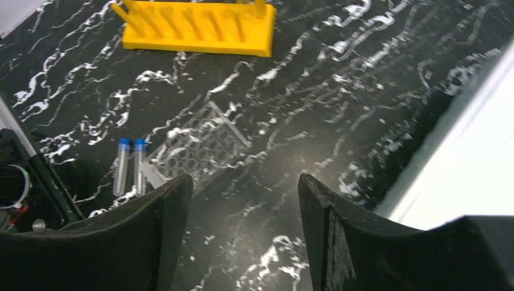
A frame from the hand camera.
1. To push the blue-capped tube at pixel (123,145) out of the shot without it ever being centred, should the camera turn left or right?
right
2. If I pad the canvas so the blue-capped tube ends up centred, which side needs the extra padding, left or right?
left
